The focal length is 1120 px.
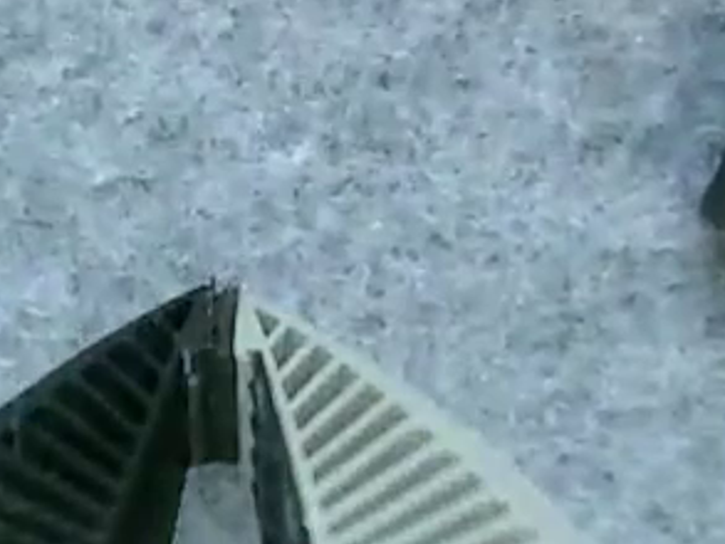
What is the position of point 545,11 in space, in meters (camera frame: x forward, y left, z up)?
(0.113, -0.019, 0.026)

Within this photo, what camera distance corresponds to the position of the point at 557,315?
121 millimetres

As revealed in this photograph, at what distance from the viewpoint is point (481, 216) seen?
0.12 meters

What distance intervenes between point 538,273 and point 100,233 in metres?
0.05

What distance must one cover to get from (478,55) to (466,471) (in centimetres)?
4.2

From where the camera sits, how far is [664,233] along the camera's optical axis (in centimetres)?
11.9

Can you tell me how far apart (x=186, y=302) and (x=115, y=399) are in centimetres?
1.4

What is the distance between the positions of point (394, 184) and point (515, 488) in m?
0.04

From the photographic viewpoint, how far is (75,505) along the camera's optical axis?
0.307 feet

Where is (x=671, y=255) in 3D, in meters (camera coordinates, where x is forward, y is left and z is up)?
(0.120, -0.032, 0.002)

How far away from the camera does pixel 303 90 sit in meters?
0.11

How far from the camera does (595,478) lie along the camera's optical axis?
0.411ft

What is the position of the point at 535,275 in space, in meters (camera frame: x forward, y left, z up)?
(0.120, -0.018, 0.000)

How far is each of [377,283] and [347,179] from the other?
0.038ft

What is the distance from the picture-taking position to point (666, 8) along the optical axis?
0.374 feet

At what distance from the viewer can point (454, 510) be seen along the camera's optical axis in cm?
9.3

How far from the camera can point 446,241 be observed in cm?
11.9

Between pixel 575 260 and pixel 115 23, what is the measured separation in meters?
0.05
